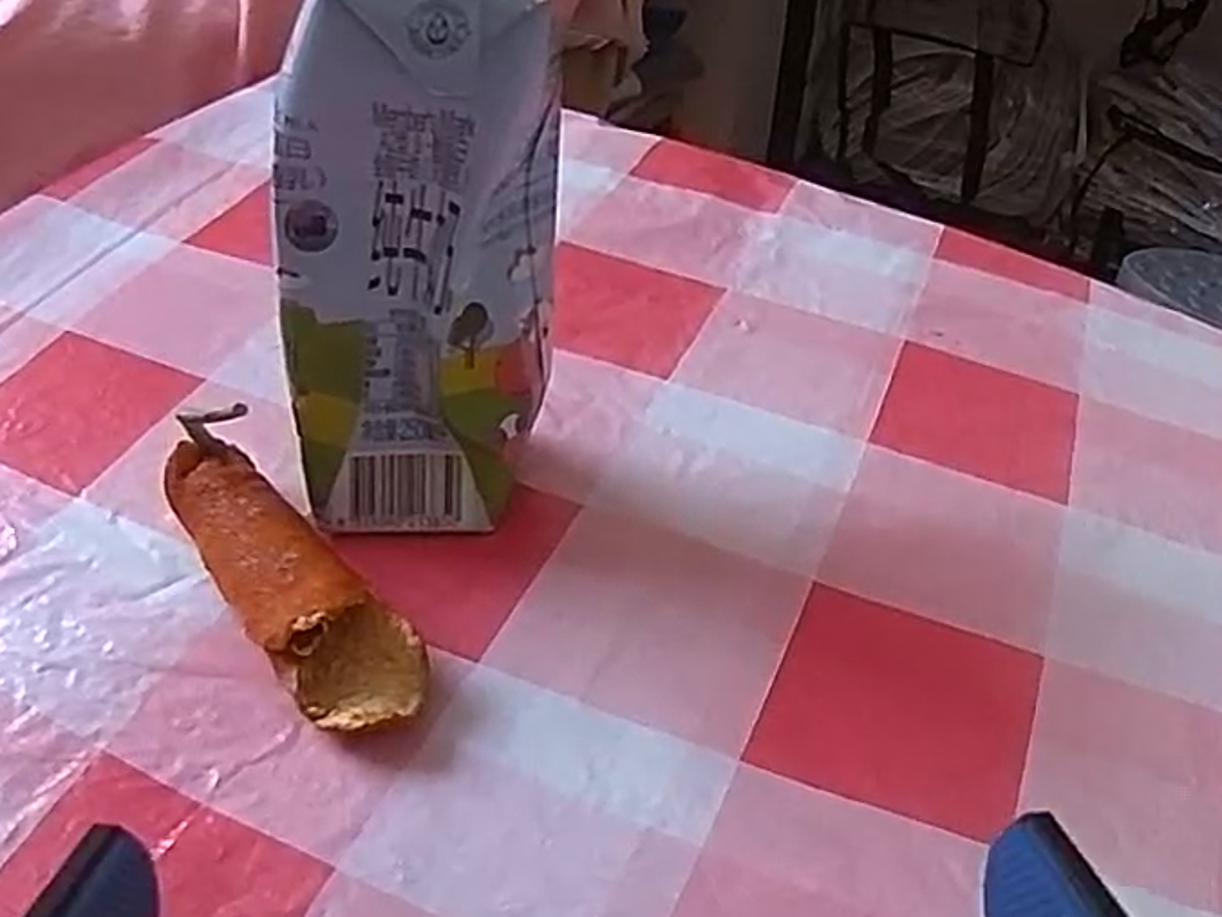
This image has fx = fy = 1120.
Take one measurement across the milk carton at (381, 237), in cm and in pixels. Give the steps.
Real size ≈ 5.8 cm
Opposite edges: (278, 236), (554, 240)
Size in pixels = sqrt((554 - 278)^2 + (240 - 236)^2) = 276 px
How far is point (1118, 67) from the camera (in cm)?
125.6
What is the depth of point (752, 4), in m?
1.117
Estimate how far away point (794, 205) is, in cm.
38.7
